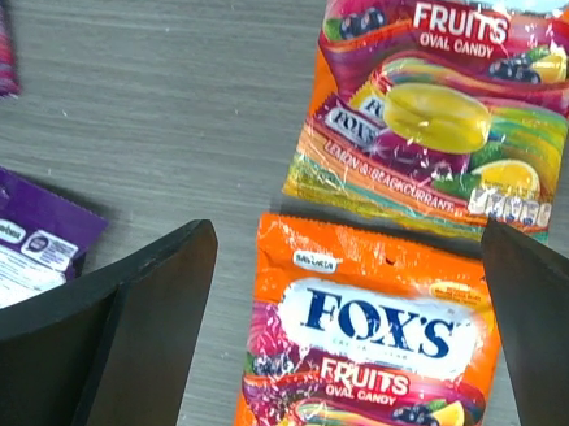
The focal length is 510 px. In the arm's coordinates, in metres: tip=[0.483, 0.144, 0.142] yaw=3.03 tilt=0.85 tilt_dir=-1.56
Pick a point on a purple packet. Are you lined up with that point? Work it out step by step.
Purple packet: at (16, 237)
Where the gripper would land, going straight down: (379, 200)
Offset right in the image: about -0.202 m
Offset up in the image: about -0.022 m
Image right, in the arm's axes = (cos(yaw), sin(yaw)) = (cos(3.03), sin(3.03)) = (-0.994, 0.111)
Image up, in the arm's axes = (-sin(yaw), cos(yaw)) = (-0.111, -0.994)
Move = offset right * image right + offset up * image up = -0.202 * (-0.994, 0.111) + (-0.022) * (-0.111, -0.994) = (0.203, -0.001) m
New position = tip + move = (0.483, 0.144) + (0.203, -0.001) = (0.686, 0.143) m
Distance to move = sqrt(0.203^2 + (-0.001)^2) = 0.203 m
Lined up (within 0.02 m)? 0.203 >= 0.02, so no
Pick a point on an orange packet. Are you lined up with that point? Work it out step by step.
Orange packet: at (374, 337)
Where the gripper would land, going straight down: (379, 200)
Offset right in the image: about -0.002 m
Offset up in the image: about -0.068 m
Image right, in the arm's axes = (cos(yaw), sin(yaw)) = (cos(3.03), sin(3.03)) = (-0.994, 0.111)
Image up, in the arm's axes = (-sin(yaw), cos(yaw)) = (-0.111, -0.994)
Move = offset right * image right + offset up * image up = -0.002 * (-0.994, 0.111) + (-0.068) * (-0.111, -0.994) = (0.010, 0.067) m
New position = tip + move = (0.483, 0.144) + (0.010, 0.067) = (0.493, 0.211) m
Distance to move = sqrt(0.010^2 + 0.067^2) = 0.068 m
Lined up (within 0.02 m)? 0.068 >= 0.02, so no
